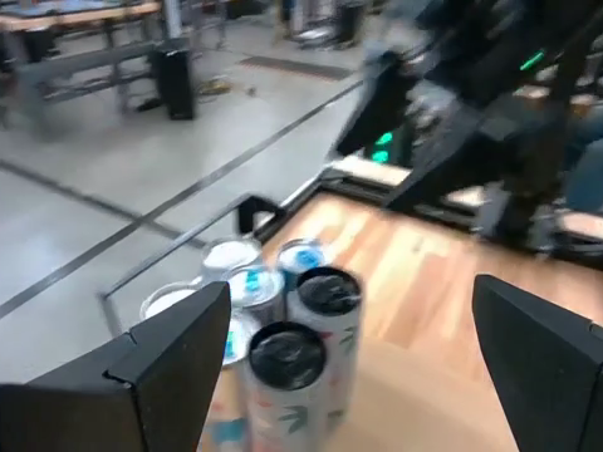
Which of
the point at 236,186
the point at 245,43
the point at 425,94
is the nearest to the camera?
the point at 425,94

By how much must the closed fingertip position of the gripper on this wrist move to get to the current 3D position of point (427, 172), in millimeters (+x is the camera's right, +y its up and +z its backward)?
(68, 53, -146)

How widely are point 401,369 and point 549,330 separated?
39.2cm

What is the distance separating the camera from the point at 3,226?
2.211m

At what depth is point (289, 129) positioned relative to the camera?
3.436 meters

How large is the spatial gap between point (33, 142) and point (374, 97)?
11.714 ft

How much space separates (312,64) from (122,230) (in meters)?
3.762

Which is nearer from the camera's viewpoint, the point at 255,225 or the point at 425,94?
the point at 425,94

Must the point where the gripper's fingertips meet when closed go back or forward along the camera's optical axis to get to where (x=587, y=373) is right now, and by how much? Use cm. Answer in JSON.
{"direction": "back", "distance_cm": 4.5}

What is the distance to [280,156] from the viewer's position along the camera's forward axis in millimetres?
3013

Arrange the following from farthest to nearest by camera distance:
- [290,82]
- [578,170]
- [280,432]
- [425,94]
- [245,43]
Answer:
[245,43]
[290,82]
[578,170]
[425,94]
[280,432]

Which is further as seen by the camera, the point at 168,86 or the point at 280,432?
the point at 168,86

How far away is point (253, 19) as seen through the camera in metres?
6.238

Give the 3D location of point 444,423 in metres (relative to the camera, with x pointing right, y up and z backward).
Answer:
(0.136, -0.189, -0.384)

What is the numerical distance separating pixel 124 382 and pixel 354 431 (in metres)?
0.368

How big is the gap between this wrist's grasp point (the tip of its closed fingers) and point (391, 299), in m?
0.499

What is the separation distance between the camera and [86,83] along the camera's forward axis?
345.8 cm

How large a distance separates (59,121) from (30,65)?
0.639 m

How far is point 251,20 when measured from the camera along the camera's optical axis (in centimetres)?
629.0

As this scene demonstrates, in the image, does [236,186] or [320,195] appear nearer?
[320,195]

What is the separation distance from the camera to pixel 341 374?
33.9 centimetres

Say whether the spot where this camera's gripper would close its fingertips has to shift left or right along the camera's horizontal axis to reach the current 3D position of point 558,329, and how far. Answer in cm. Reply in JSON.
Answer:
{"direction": "right", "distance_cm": 3.5}

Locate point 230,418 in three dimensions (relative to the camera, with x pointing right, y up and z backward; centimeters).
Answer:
(-5.5, -15.0, -31.5)

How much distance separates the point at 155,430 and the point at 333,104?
13.593 feet

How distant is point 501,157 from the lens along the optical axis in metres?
0.239

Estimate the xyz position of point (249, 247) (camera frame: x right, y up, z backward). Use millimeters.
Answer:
(-53, -22, -411)

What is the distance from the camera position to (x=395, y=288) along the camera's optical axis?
1.989 ft
